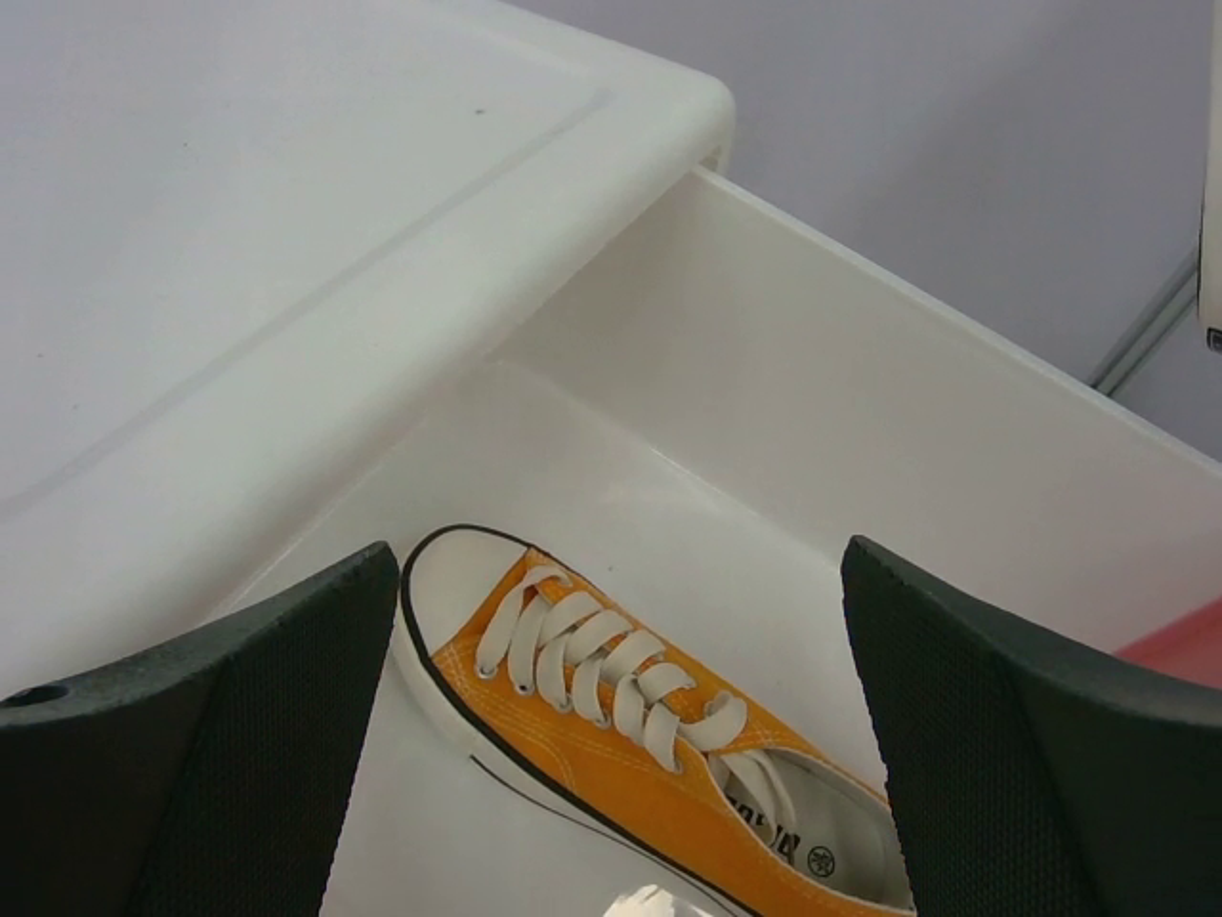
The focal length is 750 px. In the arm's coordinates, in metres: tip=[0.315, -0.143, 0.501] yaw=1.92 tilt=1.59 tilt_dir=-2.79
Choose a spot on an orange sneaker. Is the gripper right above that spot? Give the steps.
Orange sneaker: at (604, 725)
Going straight down, the gripper lands at: (564, 838)
Error right in the picture ~ 0.011 m
Error up in the picture ~ 0.026 m
Picture right, in the arm's axes = (cos(yaw), sin(yaw)) = (cos(1.92), sin(1.92)) = (-0.342, 0.940)
Picture up, in the arm's axes = (-sin(yaw), cos(yaw)) = (-0.940, -0.342)
Move = error right * picture right + error up * picture up = 0.011 * (-0.342, 0.940) + 0.026 * (-0.940, -0.342) = (-0.028, 0.001) m
New position = tip + move = (0.315, -0.143) + (-0.028, 0.001) = (0.287, -0.142) m
Distance to move = sqrt((-0.028)**2 + 0.001**2) = 0.028 m
Lined up (within 0.02 m)? 0.028 >= 0.02, so no
